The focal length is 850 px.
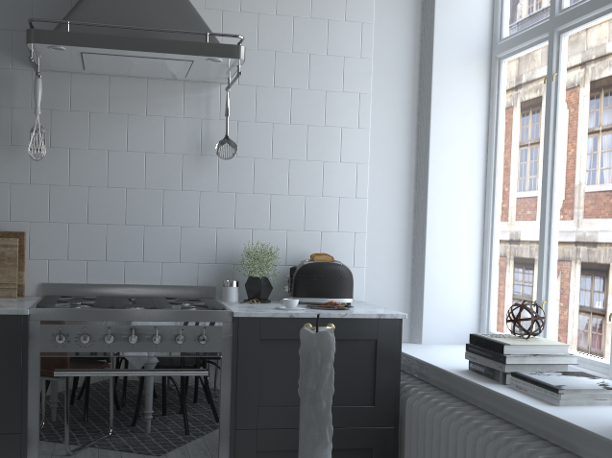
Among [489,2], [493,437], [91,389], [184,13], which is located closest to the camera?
[493,437]

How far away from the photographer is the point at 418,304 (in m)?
4.14

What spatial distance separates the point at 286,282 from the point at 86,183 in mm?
1025

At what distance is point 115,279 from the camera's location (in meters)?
3.87

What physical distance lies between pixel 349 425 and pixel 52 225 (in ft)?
5.21

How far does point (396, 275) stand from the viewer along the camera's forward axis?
4173 mm

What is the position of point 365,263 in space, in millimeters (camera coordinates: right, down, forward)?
(289, 169, 4138)

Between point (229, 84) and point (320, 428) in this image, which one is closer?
point (320, 428)

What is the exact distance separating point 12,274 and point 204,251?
2.80 ft

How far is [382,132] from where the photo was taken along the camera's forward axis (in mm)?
4157

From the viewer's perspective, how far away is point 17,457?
3186 millimetres

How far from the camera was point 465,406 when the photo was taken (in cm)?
315

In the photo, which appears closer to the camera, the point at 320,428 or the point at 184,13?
the point at 320,428

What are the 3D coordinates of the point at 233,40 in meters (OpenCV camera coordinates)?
(-0.33, -0.87, 4.00)

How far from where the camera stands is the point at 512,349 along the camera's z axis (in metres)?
3.04

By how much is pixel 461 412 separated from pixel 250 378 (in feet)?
2.81

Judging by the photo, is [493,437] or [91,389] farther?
[91,389]

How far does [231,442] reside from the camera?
133 inches

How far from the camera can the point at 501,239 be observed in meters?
4.07

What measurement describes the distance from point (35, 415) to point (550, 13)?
2.65m

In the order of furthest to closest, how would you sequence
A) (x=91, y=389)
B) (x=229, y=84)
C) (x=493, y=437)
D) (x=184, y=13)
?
1. (x=229, y=84)
2. (x=184, y=13)
3. (x=91, y=389)
4. (x=493, y=437)

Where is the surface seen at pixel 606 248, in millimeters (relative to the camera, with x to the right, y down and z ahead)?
(1128, 73, 3206)

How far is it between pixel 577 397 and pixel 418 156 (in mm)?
1791
